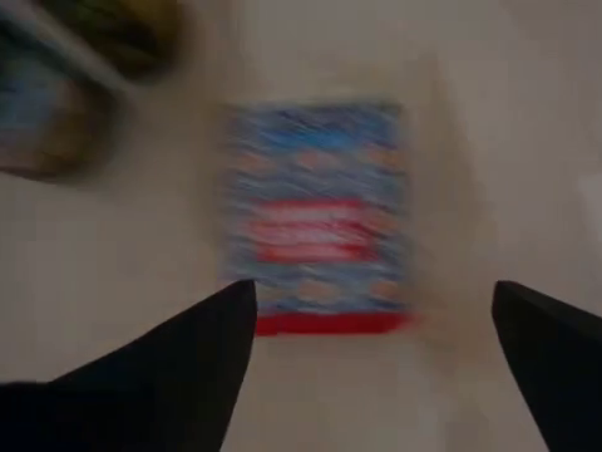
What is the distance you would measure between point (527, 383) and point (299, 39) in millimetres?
176

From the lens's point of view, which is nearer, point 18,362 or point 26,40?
point 26,40

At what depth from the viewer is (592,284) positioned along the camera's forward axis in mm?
162

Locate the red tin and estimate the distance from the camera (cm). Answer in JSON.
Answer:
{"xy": [316, 216], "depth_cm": 13.9}

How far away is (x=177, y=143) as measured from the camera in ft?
0.664

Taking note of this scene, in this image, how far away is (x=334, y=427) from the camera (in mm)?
174

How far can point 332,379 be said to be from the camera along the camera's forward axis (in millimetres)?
176

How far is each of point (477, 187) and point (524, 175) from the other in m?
0.022

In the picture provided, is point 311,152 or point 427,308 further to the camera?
point 427,308

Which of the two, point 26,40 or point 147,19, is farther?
point 147,19

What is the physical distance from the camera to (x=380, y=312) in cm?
13.1

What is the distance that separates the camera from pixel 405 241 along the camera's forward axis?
178 millimetres

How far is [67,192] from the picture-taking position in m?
0.209

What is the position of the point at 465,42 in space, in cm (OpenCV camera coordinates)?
(7.7, -8.6, 18.4)

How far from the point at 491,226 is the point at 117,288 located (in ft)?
0.572

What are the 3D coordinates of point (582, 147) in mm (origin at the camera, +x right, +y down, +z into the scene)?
(125, -35, 169)

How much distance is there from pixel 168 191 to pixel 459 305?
5.68 inches

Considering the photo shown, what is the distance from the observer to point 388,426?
0.170 meters
